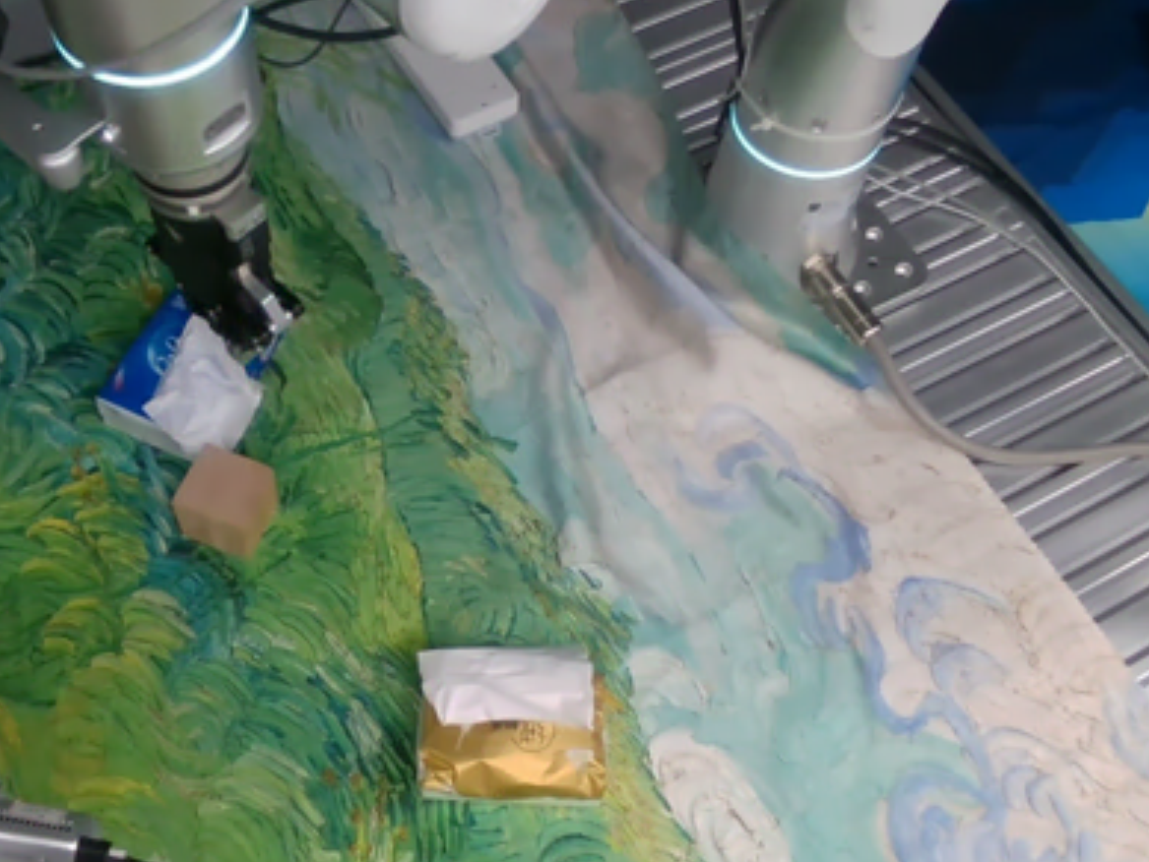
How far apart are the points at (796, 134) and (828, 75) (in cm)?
6.4
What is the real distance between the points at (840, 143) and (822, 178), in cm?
4.0
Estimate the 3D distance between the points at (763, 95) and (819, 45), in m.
0.076
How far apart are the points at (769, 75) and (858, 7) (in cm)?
11.1
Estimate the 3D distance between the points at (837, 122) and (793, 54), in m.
0.066
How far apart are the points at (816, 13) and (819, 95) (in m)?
0.068
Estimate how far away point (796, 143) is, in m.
1.053
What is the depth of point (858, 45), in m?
0.958
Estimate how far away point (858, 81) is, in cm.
99.0
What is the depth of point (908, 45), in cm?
97.5
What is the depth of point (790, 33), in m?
0.989
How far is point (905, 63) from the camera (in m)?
0.994
